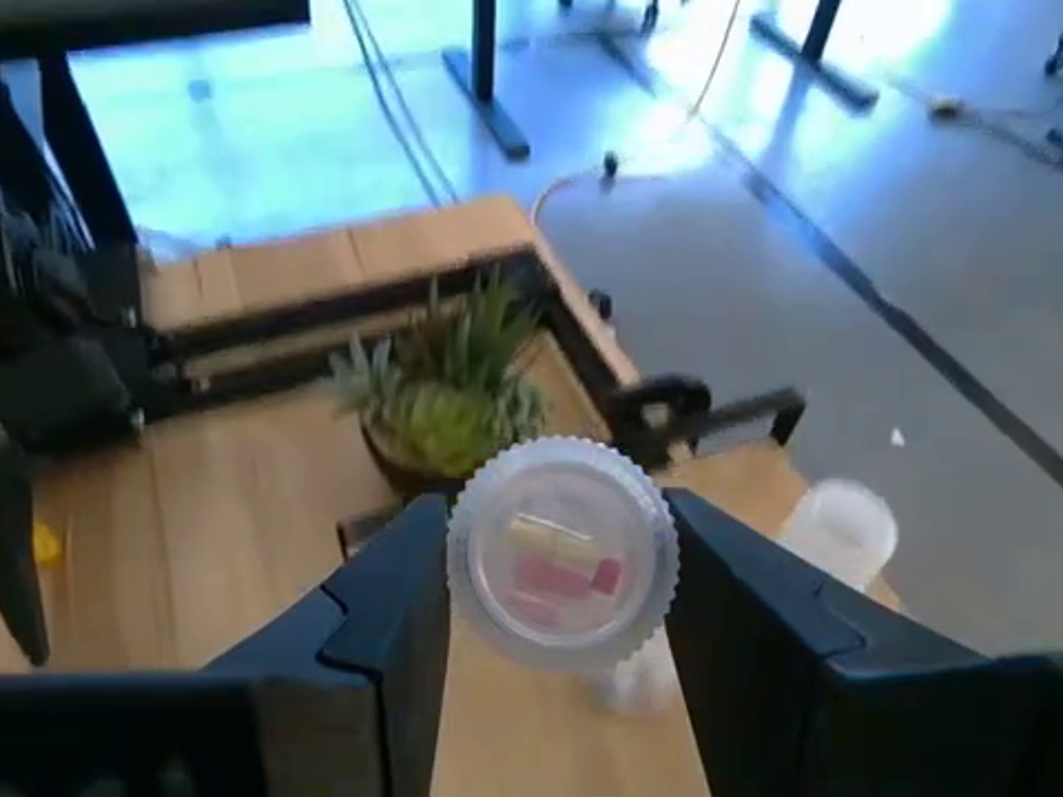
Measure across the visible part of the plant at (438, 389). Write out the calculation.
Physical size ≈ 12.5 cm
Edges: (370, 435), (536, 324)
Size in pixels = √((536 − 370)² + (435 − 324)²) = 200 px
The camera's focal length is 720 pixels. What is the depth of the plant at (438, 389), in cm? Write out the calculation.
Distance from the camera = focal length × physical size / size in pixels = 720 × 12.5 / 200 = 45.0 cm
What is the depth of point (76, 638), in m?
0.404
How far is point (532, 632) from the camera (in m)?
0.094
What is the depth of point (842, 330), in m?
1.826
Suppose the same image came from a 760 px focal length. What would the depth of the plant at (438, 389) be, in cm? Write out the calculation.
Distance from the camera = focal length × physical size / size in pixels = 760 × 12.5 / 200 = 47.5 cm
